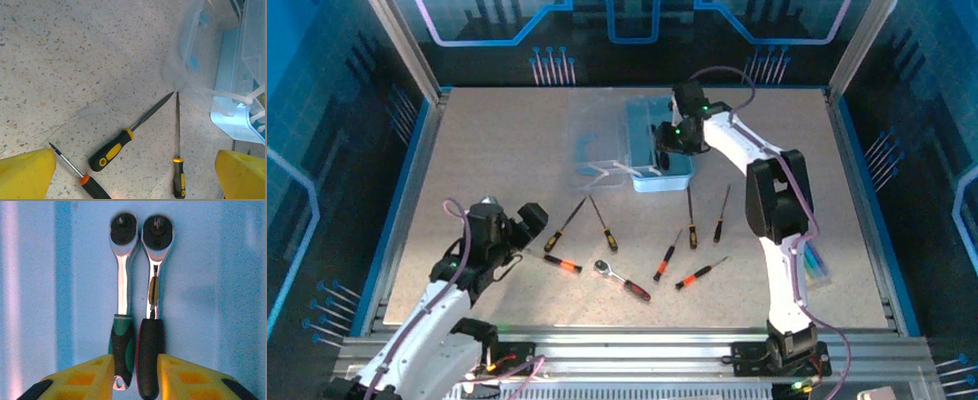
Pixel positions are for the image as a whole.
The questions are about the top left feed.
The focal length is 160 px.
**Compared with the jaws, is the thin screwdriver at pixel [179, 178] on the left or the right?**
right

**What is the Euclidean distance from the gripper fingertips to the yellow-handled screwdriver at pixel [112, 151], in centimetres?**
8.9 centimetres

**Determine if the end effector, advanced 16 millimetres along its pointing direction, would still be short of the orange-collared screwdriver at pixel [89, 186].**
yes

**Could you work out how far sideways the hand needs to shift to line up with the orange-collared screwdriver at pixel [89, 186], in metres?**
left 0.045 metres

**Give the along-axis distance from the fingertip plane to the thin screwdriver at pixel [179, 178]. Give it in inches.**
3.8 inches

